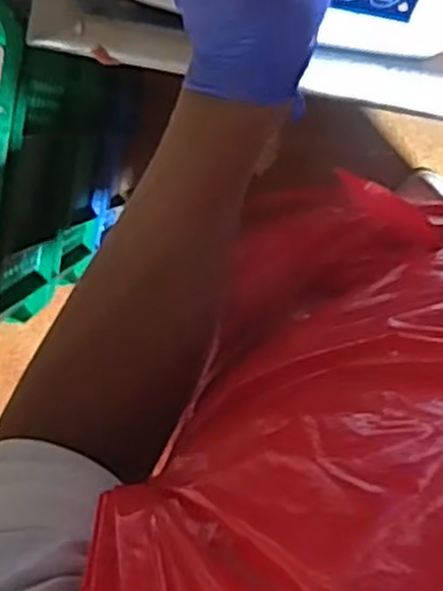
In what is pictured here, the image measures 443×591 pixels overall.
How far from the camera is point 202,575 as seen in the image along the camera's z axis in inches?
8.21

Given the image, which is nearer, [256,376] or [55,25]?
[256,376]

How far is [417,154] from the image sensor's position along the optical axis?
1.42 m

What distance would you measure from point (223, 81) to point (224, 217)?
70 millimetres

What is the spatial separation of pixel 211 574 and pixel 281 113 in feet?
0.79

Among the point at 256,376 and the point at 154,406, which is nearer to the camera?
the point at 256,376

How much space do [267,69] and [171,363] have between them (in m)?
0.16

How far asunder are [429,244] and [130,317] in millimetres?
155

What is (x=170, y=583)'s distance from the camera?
21.0 centimetres

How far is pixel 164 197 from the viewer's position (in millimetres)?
392

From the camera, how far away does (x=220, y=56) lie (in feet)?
1.17

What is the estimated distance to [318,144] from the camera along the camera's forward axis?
1.46 meters

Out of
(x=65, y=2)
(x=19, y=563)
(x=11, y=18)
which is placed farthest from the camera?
(x=11, y=18)

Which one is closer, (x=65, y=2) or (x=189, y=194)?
(x=189, y=194)

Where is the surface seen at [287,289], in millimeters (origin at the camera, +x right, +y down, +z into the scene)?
(37, -4, 444)

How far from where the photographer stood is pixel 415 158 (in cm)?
142.4

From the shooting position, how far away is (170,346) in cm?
40.4

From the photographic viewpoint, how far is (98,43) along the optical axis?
555 millimetres

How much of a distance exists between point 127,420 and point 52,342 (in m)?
0.06

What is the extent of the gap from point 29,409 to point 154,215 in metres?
0.12

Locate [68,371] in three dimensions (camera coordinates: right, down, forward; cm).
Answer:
(-7.8, 3.9, 39.0)

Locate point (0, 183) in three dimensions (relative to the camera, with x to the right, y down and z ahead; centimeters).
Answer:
(-20.1, -10.2, 68.7)

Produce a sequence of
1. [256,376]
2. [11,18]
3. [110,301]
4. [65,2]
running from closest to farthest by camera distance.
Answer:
[256,376], [110,301], [65,2], [11,18]
